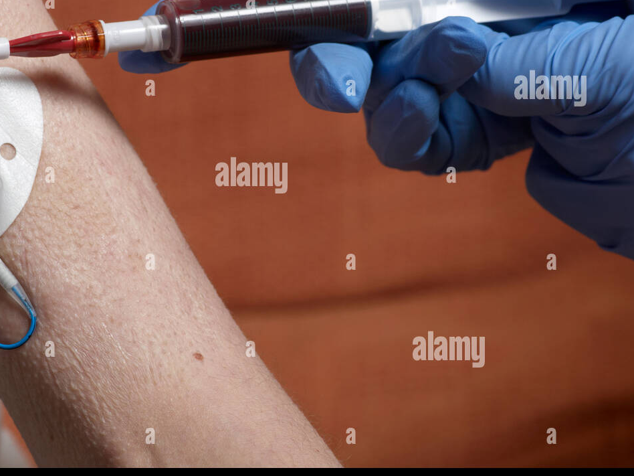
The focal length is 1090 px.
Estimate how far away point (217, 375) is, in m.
0.302
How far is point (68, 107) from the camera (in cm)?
30.7
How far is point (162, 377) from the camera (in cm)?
29.7
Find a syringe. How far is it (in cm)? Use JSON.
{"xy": [318, 13], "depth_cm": 32.4}
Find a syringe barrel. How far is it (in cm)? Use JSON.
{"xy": [266, 19], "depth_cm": 31.8}
